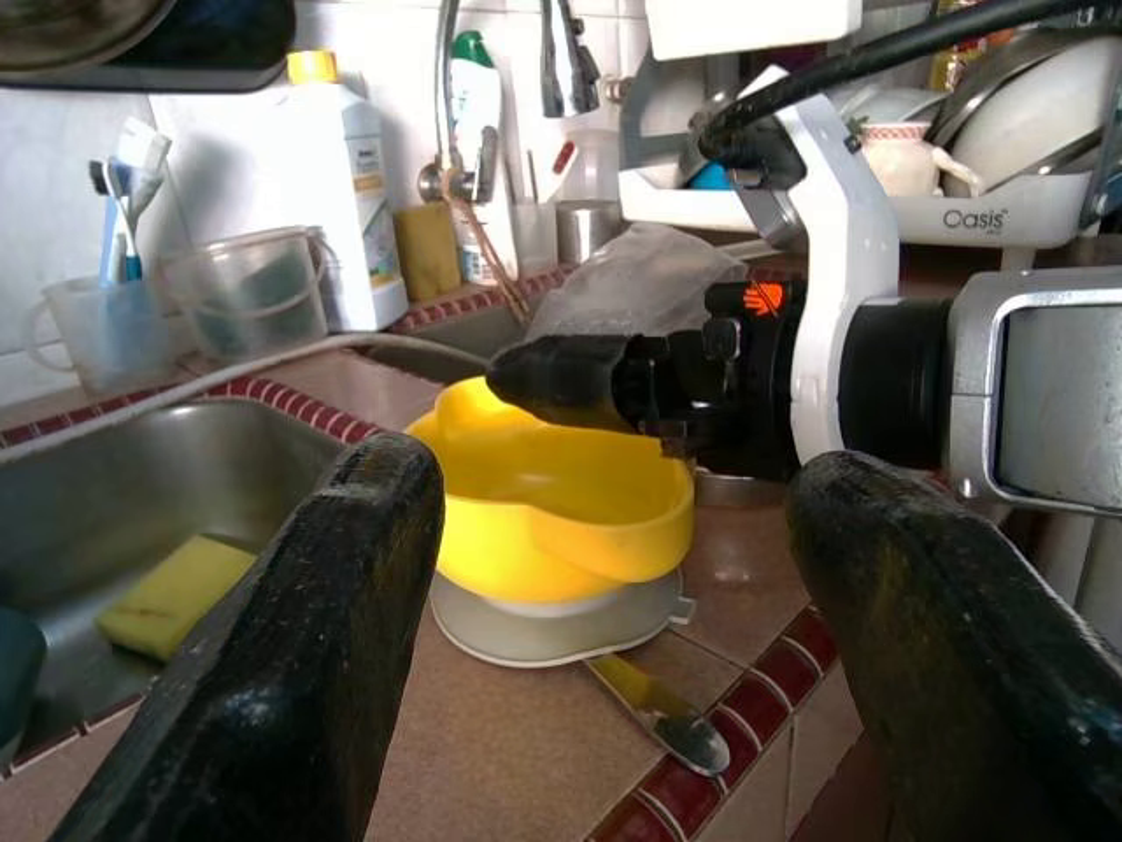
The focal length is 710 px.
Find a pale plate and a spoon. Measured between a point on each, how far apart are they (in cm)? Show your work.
Pale plate: pixel (553, 625), depth ≈ 23.7 cm
Spoon: pixel (658, 707), depth ≈ 21.0 cm
Gap across the image ≈ 3.6 cm
Depth gap = 23.7 - 21.0 = 2.7 cm
Total distance = √(gap across the image² + depth gap²) = √(3.6² + 2.7²) = 4.5 cm
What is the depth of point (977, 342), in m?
0.161
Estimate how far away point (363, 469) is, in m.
0.086
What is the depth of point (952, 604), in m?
0.066
